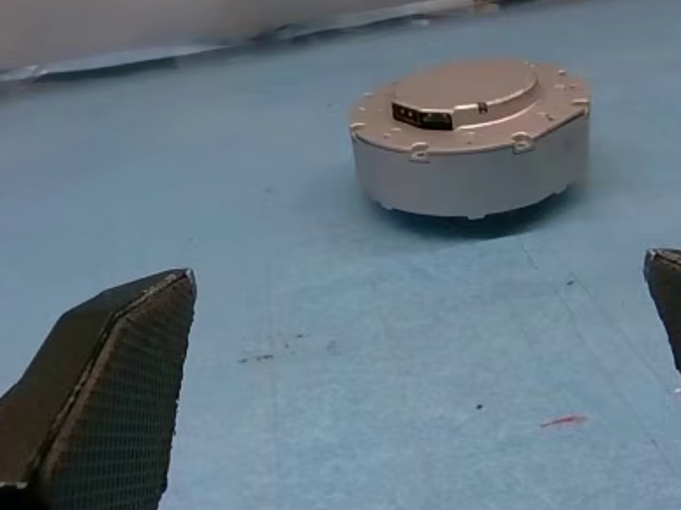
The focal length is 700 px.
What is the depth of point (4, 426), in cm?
6.5
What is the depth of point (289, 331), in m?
0.220
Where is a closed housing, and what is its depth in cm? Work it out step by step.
Location: (470, 171)
Opposite edges: (351, 138), (588, 138)
Size in the image = 588 − 351 = 237 px
Real size ≈ 9.2 cm
Depth = focal length × real size / size in the image = 700 × 9.2 / 237 = 27.2 cm
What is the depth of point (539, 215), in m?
0.266
